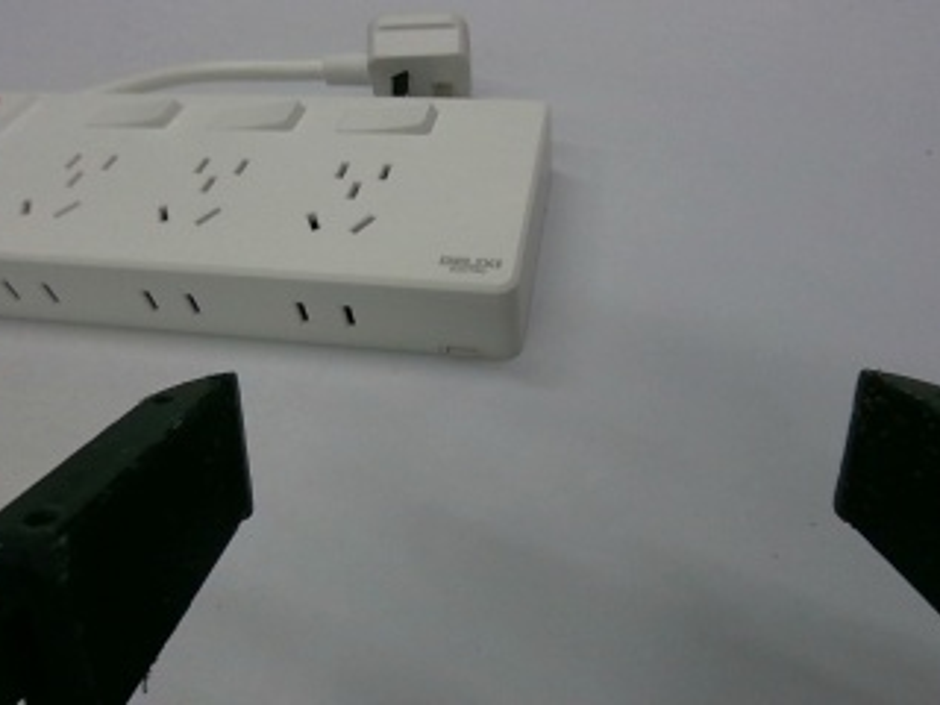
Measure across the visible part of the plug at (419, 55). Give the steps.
Physical size: about 3.3 cm
Endpoints: (371, 55), (468, 55)
Size in pixels = 468 - 371 = 97 px
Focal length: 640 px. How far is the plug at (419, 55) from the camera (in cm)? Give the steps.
Distance from the camera = focal length * physical size / size in pixels = 640 * 3.3 / 97 = 21.8 cm
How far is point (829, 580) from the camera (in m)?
0.12
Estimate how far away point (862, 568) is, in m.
0.12
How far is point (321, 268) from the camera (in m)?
0.16
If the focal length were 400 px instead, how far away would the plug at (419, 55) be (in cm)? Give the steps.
Distance from the camera = focal length * physical size / size in pixels = 400 * 3.3 / 97 = 13.6 cm
